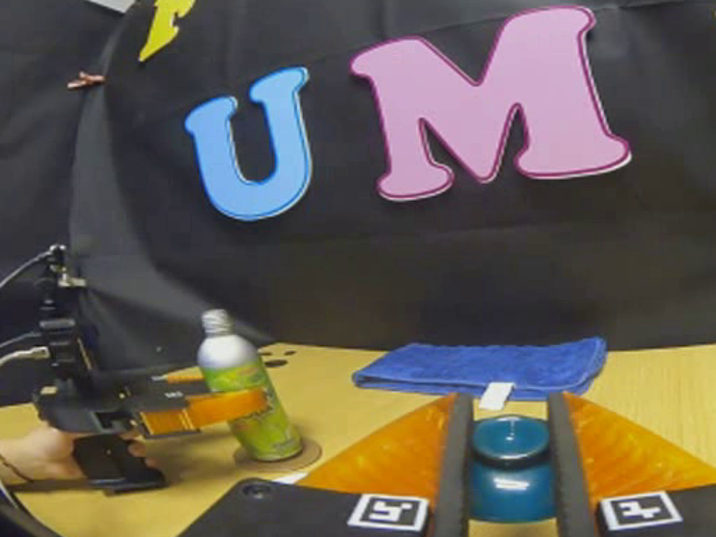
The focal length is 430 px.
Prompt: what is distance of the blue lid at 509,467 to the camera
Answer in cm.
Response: 10.4 cm

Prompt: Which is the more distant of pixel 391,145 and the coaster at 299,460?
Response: pixel 391,145

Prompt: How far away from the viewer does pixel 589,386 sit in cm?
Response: 43.8 cm

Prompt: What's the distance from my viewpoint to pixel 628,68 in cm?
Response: 36.4 cm

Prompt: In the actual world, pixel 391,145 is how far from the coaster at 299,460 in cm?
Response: 47.2 cm

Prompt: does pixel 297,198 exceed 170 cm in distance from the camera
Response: no

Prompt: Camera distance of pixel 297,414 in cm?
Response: 55.4 cm

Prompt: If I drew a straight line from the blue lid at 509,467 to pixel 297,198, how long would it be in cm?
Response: 65.3 cm

